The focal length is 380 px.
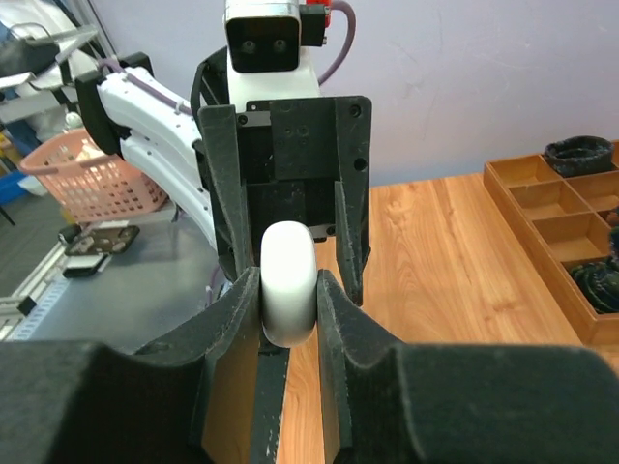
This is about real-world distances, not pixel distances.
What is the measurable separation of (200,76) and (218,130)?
10.6 centimetres

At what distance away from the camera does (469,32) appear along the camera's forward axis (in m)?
0.60

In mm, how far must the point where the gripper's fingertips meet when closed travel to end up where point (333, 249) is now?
493

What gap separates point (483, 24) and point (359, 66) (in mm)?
204

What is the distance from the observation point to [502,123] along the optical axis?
2.264ft

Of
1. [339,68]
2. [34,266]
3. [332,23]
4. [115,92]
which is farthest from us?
[34,266]

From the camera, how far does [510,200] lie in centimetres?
57.7

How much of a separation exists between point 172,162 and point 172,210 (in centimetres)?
40.5

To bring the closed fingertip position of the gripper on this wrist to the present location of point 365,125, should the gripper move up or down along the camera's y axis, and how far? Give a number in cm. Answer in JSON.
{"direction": "up", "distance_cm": 8.0}

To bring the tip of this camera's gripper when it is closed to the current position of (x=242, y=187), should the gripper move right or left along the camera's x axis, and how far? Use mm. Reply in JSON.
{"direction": "left", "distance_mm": 30}

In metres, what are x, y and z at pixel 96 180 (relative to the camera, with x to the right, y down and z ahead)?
(-0.455, -0.107, 0.808)

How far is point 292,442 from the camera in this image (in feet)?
1.35

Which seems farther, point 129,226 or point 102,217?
point 102,217

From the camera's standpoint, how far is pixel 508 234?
1.904 feet

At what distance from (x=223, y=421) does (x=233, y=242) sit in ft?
0.42

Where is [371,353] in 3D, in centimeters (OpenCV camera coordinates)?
(1.2, 2.4, 7.2)

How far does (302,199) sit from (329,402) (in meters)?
0.17

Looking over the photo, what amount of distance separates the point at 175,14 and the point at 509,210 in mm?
632

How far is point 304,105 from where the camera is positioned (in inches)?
8.94

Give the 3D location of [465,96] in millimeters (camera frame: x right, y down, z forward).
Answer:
(284, -238, 666)

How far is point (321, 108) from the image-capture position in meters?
0.23

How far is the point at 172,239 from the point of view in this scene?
77.3cm

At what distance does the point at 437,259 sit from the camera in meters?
0.57

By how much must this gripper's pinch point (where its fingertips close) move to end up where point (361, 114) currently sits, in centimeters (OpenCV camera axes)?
(3.8, -8.7, 7.0)

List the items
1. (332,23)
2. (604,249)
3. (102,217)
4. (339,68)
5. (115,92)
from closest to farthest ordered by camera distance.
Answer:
(115,92) → (604,249) → (332,23) → (339,68) → (102,217)

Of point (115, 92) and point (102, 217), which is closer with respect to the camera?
point (115, 92)
